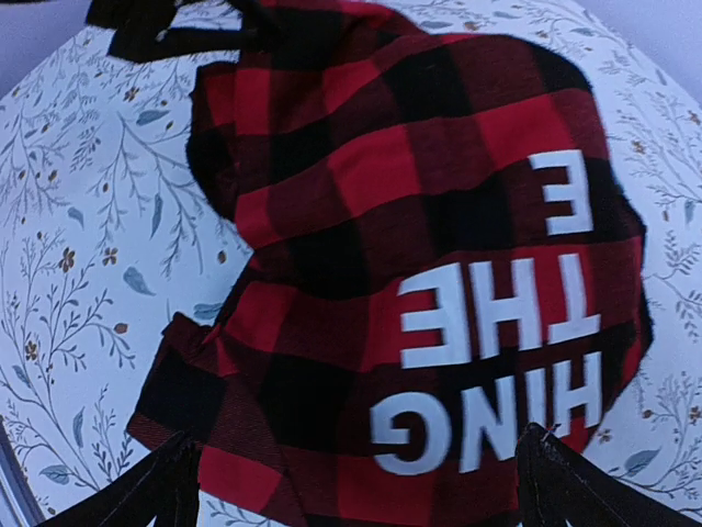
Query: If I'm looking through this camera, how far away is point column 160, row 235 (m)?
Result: 0.228 m
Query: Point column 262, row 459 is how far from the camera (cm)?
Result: 13.8 cm
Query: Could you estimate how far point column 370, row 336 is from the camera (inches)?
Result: 5.9 in
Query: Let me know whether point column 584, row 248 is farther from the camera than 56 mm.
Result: yep
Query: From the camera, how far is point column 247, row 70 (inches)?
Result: 7.1 in
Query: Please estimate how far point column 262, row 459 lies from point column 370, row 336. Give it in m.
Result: 0.070 m
